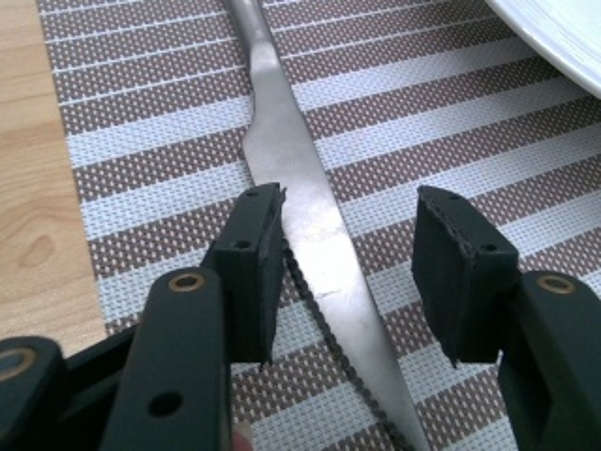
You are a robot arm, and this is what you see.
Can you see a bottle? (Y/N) N
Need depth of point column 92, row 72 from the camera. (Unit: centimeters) 13.0 centimeters
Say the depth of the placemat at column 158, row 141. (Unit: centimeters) 12.1 centimeters
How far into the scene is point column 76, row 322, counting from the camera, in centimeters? 10.0 centimeters
